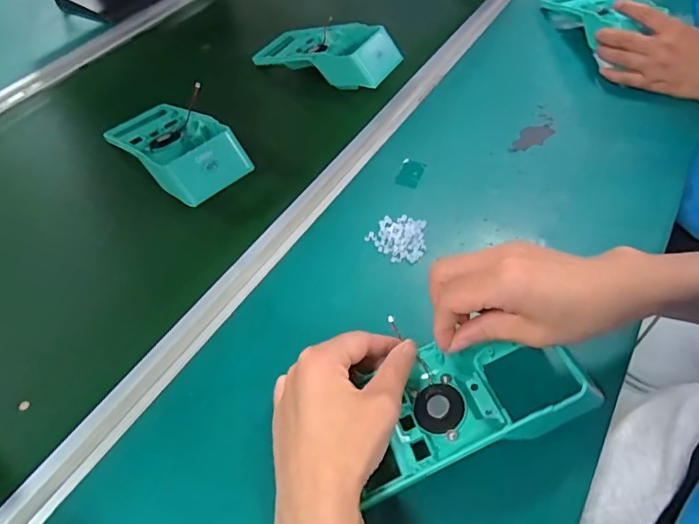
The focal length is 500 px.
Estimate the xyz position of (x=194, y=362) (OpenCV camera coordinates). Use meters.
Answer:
(-0.118, 0.077, 0.395)

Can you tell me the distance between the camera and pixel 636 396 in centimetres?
105.3

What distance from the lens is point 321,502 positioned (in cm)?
26.8

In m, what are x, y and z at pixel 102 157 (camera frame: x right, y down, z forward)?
(-0.268, -0.114, 0.565)

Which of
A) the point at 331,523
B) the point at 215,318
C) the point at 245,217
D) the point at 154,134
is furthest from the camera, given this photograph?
the point at 154,134

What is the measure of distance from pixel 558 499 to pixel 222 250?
0.348 m

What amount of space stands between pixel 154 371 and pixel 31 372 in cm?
10.4

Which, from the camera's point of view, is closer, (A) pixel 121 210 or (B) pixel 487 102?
(A) pixel 121 210

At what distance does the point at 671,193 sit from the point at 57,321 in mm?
589

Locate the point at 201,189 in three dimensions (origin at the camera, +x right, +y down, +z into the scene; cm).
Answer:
(-14.0, -6.9, 48.6)

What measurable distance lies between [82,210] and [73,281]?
0.087 meters

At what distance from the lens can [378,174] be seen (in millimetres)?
515

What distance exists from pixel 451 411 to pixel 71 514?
25.5 centimetres

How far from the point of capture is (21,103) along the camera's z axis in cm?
63.9

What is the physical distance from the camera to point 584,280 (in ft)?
0.979

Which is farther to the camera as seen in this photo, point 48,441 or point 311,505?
point 48,441

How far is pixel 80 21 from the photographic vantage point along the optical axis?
0.783 m

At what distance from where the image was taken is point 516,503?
1.093 ft

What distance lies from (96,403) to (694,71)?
686mm

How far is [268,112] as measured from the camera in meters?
0.610

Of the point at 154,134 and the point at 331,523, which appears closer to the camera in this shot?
the point at 331,523

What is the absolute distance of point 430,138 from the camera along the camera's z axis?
1.788ft

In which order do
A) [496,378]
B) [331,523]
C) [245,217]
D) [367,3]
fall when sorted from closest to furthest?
[331,523] < [496,378] < [245,217] < [367,3]
